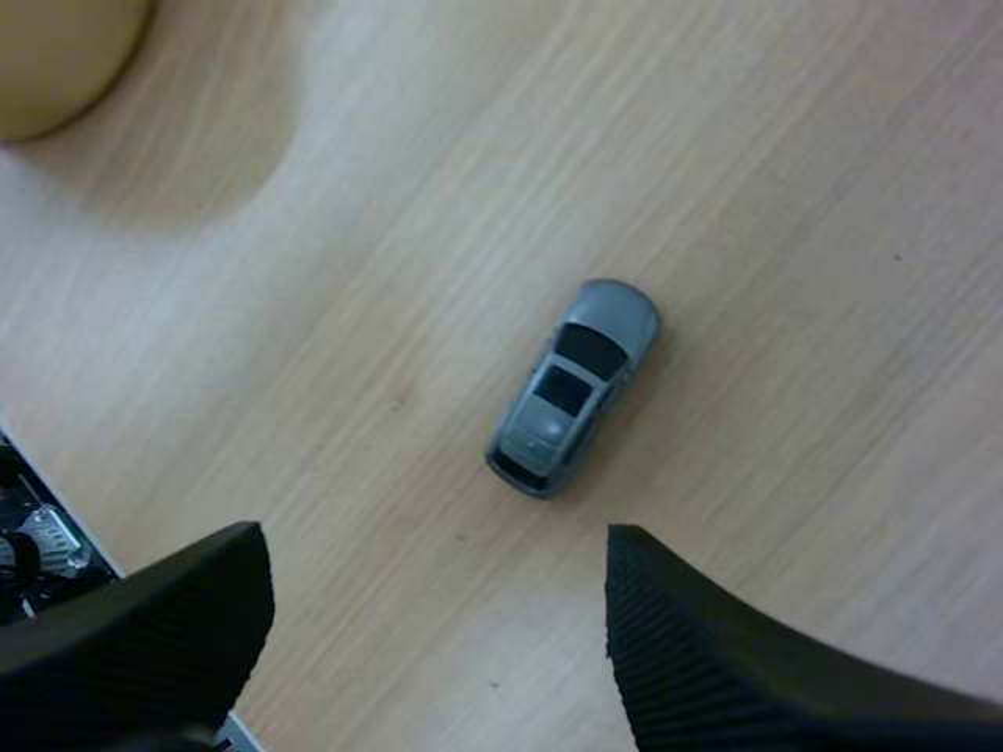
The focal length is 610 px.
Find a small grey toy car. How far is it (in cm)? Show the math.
Position in the image: (575, 386)
Edge pixels: (514, 487), (633, 287)
Apparent size = √((633 − 514)² + (487 − 287)²) = 233 px
Physical size ≈ 6.7 cm
Depth = focal length × physical size ÷ apparent size = 610 × 6.7 ÷ 233 = 17.5 cm
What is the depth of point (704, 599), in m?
0.083
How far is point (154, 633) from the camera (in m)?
0.078
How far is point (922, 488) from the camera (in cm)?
16.2
